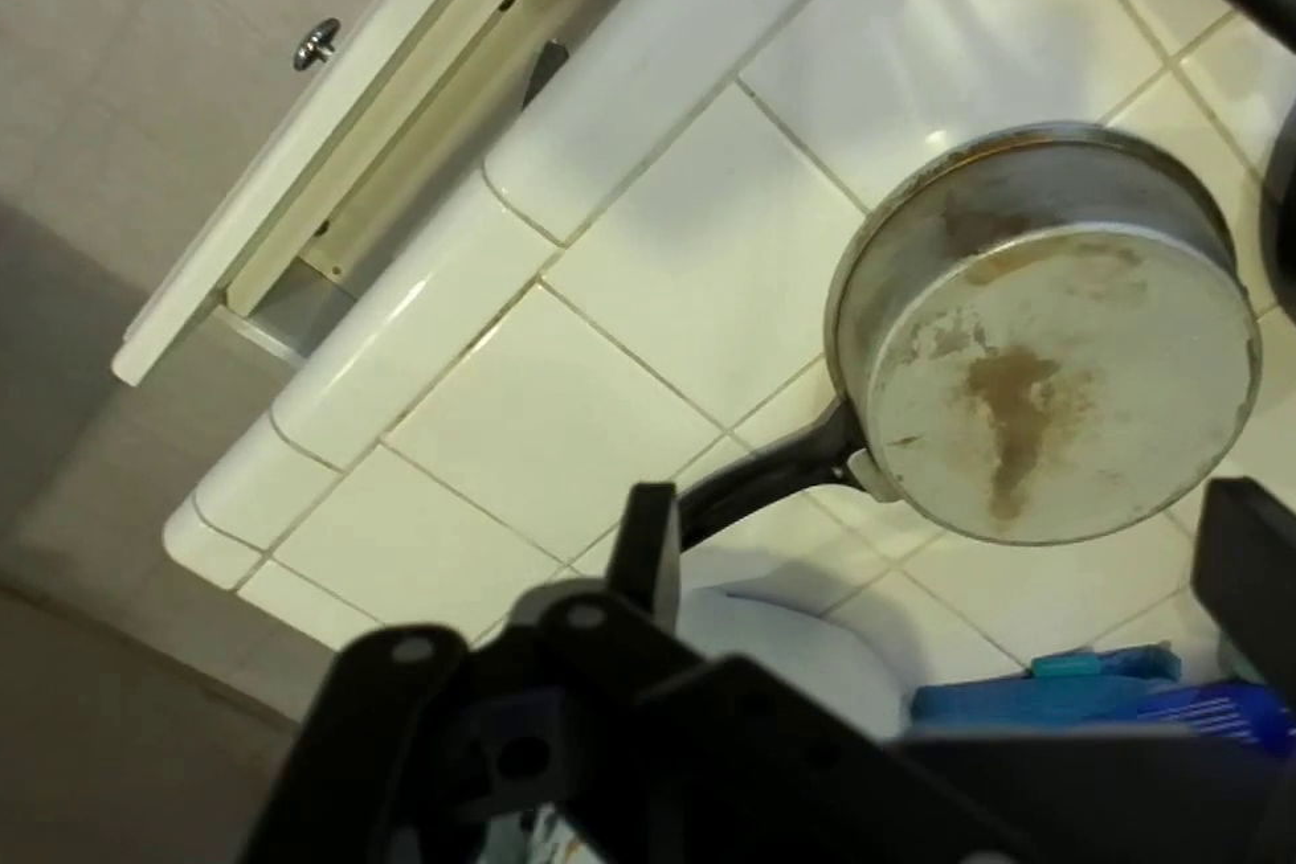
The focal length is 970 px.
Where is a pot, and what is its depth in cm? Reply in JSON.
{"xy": [1047, 343], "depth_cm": 32.8}
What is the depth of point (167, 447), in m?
1.65
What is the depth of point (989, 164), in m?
0.34
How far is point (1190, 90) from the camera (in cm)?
34.0
